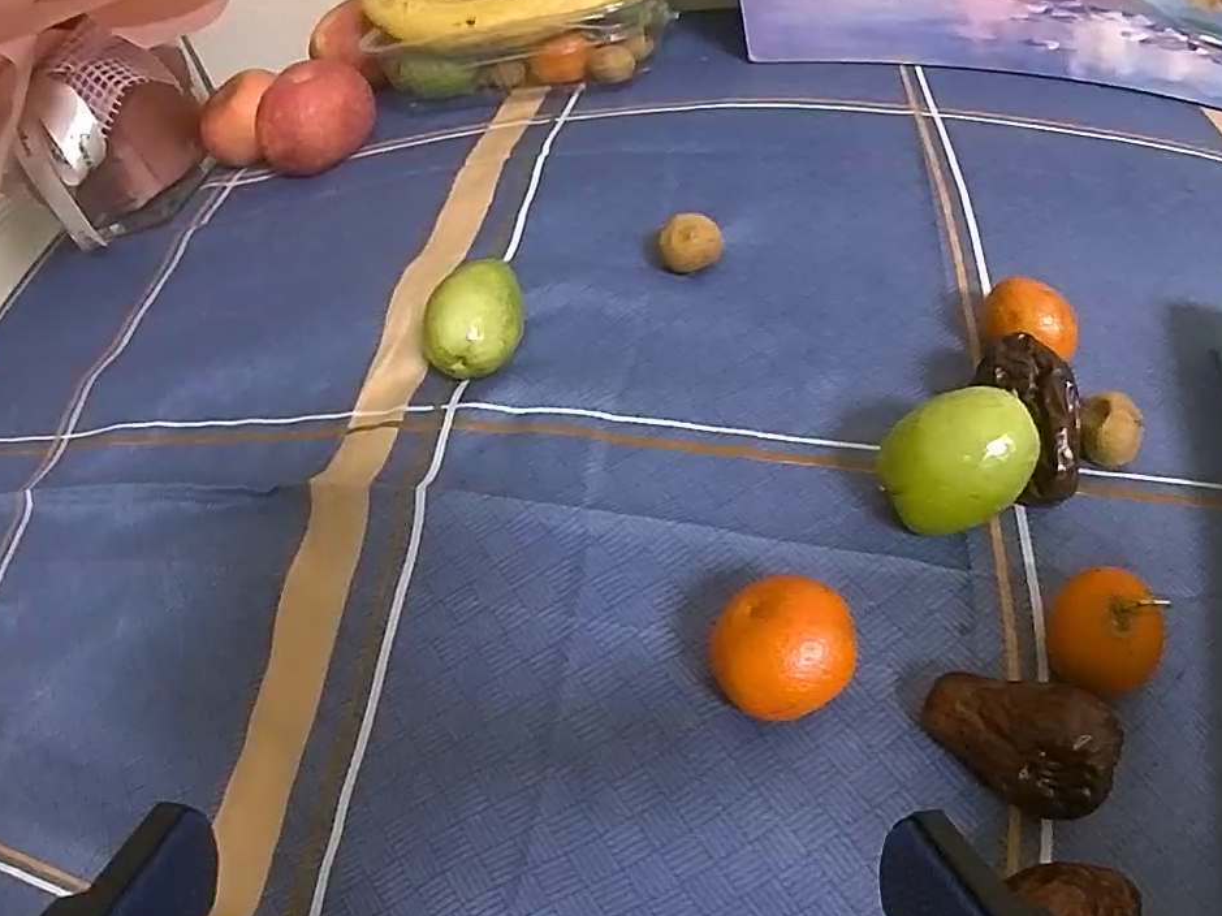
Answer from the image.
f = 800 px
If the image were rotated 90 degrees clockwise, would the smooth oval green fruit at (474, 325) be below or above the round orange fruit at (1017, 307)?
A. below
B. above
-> B
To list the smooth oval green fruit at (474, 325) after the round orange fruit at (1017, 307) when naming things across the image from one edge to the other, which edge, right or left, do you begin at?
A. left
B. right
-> B
